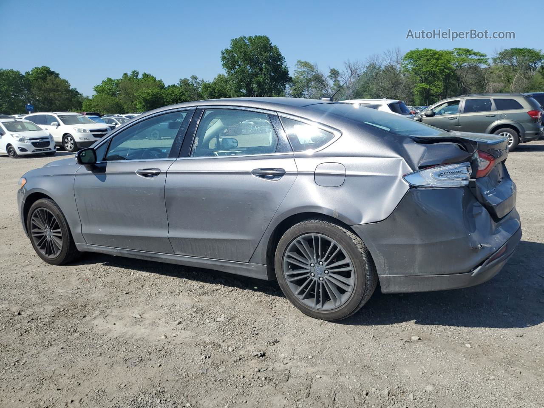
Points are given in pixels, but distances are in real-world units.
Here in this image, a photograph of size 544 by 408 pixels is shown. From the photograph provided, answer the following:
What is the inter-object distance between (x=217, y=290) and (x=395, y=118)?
2200 millimetres

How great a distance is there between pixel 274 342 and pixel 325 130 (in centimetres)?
158

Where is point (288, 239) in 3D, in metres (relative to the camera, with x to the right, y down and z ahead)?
(0.12, 0.27, 3.48)

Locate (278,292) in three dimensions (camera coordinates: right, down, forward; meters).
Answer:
(0.06, 0.79, 4.17)

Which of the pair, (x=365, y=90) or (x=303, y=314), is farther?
(x=365, y=90)

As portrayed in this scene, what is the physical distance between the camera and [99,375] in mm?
2902

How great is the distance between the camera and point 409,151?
10.3 feet

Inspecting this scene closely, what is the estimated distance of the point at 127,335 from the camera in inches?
135

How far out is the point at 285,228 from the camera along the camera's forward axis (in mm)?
3590

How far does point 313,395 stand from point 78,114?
23112 millimetres

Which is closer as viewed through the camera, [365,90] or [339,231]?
[339,231]

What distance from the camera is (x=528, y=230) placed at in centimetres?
552

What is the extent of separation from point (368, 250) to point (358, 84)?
4251 cm

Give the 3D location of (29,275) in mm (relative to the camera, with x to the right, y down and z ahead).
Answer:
(-2494, 732, 4777)

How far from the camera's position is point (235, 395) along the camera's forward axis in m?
2.65

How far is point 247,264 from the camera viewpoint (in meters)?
3.76

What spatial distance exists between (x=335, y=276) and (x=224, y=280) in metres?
1.45

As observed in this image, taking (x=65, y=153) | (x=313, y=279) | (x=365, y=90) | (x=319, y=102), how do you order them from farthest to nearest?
(x=365, y=90) → (x=65, y=153) → (x=319, y=102) → (x=313, y=279)

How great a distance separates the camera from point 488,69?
3120 inches

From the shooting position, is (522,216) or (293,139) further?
(522,216)

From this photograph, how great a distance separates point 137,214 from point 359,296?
7.11 ft

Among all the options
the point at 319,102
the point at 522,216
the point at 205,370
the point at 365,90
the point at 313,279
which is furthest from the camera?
the point at 365,90

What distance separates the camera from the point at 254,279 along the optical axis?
4.50 metres
